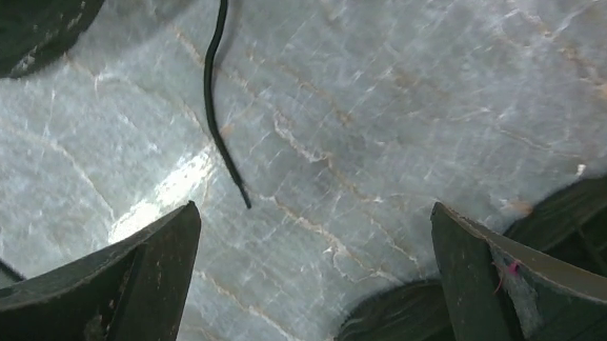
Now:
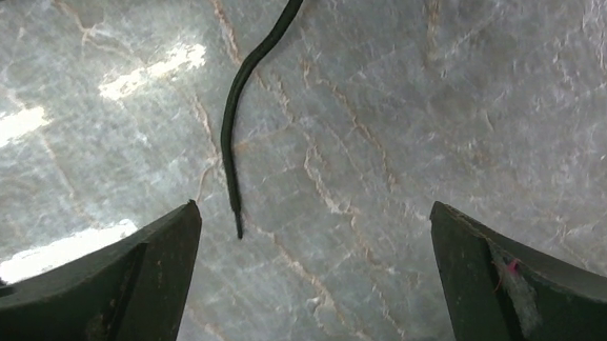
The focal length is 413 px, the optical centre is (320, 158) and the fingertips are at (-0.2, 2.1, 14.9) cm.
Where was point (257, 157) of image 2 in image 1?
[239, 134]
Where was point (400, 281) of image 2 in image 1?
[390, 208]
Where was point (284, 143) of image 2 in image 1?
[255, 116]
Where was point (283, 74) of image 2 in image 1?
[236, 63]
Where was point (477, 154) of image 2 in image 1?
[397, 77]
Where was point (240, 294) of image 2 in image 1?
[267, 264]
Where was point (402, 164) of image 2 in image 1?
[346, 103]
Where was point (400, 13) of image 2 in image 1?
out of view
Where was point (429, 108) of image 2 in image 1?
[347, 54]
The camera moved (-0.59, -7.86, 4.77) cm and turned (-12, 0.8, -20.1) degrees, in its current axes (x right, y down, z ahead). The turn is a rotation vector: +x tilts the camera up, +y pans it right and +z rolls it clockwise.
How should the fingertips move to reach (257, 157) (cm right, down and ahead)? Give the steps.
Match in image 1: (239, 134)
Lens distortion: small
With the camera's turn undone = (239, 134) rotated by (12, -0.8, 20.1) degrees = (259, 17)
Parallax in y = 17 - 157 = -140 px
Pixels from centre = 17 - 158 = -141 px
Depth = (focal length * move down - pixels from centre * move ahead) / parallax = (413 * (-7.86) - (-141) * 4.77) / (-140) = (-3246.18 - (-672.57)) / (-140) = -2573.61 / (-140) = 18.4 cm
Right of the camera = (x - centre x) * depth / focal length = (257 - 320) * 18.4 / 413 = -2.8 cm
Down from the camera = (y - centre y) * depth / focal length = (157 - 158) * 18.4 / 413 = 0.0 cm
From the fingertips = (right, down, depth) - fingertips = (-2.8, 0.0, 18.4) - (-0.2, 2.1, 14.9) = (-2.6, -2.1, 3.5) cm
Between the fingers? no
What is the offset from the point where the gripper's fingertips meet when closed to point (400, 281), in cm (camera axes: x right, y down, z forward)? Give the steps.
Match in image 1: (390, 208)
Lens distortion: small
With the camera's turn undone = (390, 208) rotated by (12, -0.8, 20.1) degrees = (377, 143)
Parallax in y = 143 - 281 = -138 px
Pixels from centre = 143 - 158 = -15 px
Depth = (focal length * move down - pixels from centre * move ahead) / parallax = (413 * (-7.86) - (-15) * 4.77) / (-138) = (-3246.18 - (-71.55)) / (-138) = -3174.63 / (-138) = 23.0 cm
Right of the camera = (x - centre x) * depth / focal length = (400 - 320) * 23.0 / 413 = 4.5 cm
Down from the camera = (y - centre y) * depth / focal length = (281 - 158) * 23.0 / 413 = 6.8 cm
From the fingertips = (right, down, depth) - fingertips = (4.5, 6.8, 23.0) - (-0.2, 2.1, 14.9) = (4.7, 4.7, 8.1) cm
Between the fingers? no
